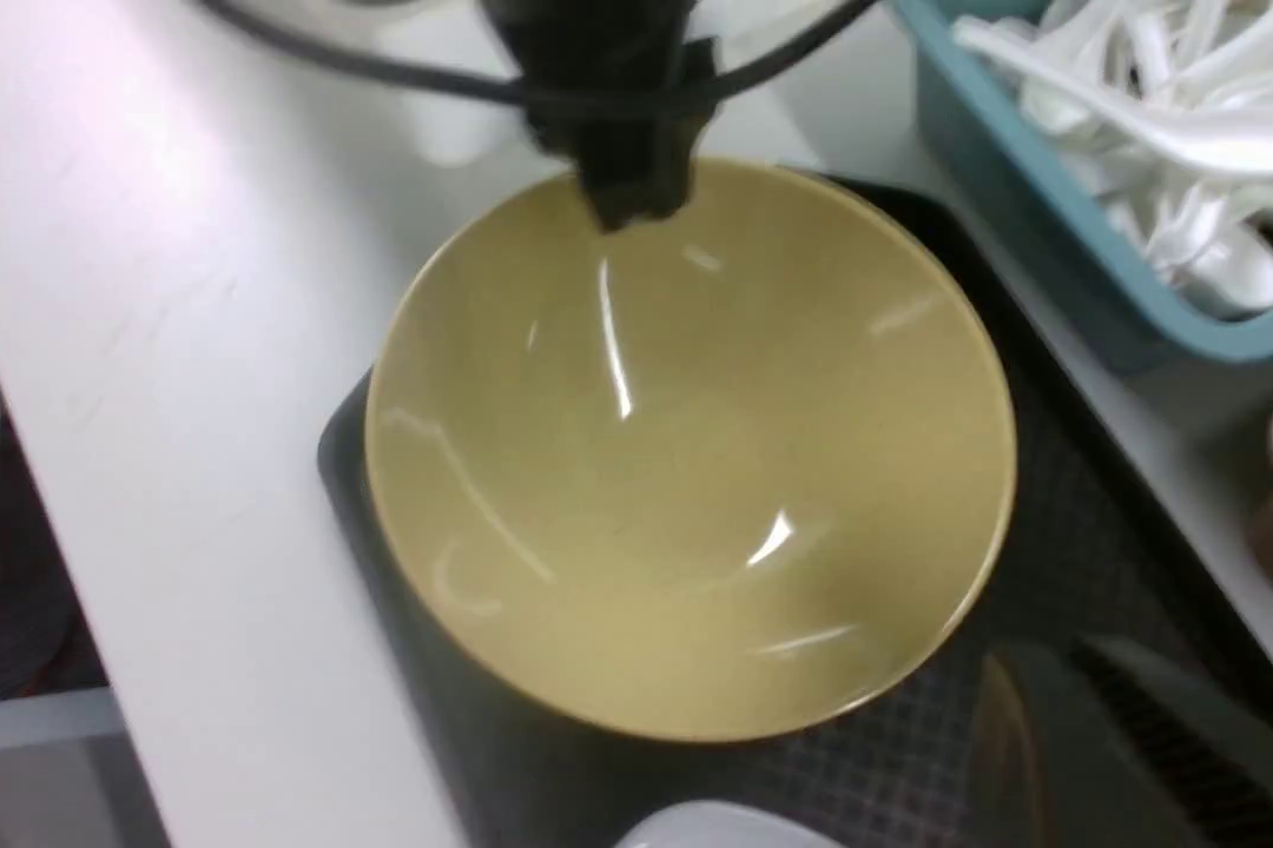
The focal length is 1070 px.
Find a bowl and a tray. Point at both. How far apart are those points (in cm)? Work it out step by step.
Bowl: pixel (691, 419), depth ~ 43.2 cm
Tray: pixel (554, 781), depth ~ 39.3 cm
Offset in the image plane ~ 14.3 cm
Depth offset = 43.2 - 39.3 = 3.9 cm
Total distance = sqrt(offset in the image plane**2 + depth offset**2) = sqrt(14.3**2 + 3.9**2) = 14.8 cm
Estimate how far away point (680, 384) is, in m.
0.433
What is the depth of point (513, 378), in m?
0.405
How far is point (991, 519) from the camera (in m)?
0.355
